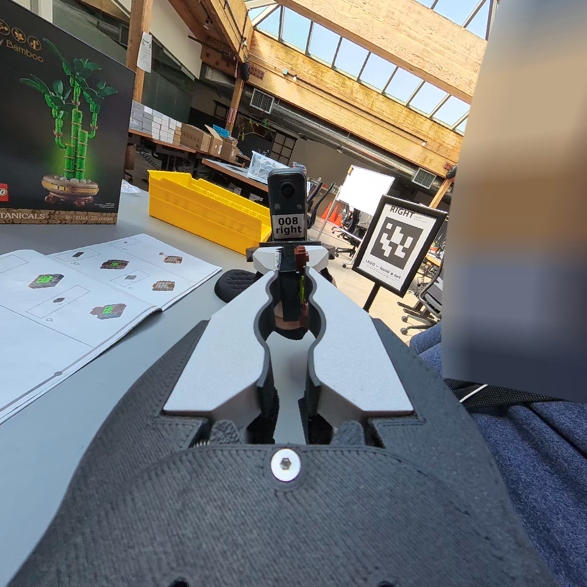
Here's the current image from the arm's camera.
Looking at this photo, would you say the spot at (149,364) is nearer to the camera than the yellow bin at (202,206)? Reply YES or NO.

YES

Looking at this photo, would you say the stand at (400,245) is nearer to the camera than the open instruction booklet at (95,295)? Reply YES or NO.

NO

Looking at this photo, would you say the spot at (110,21) is nearer to the camera than the spot at (574,437)? Reply YES or NO.

NO

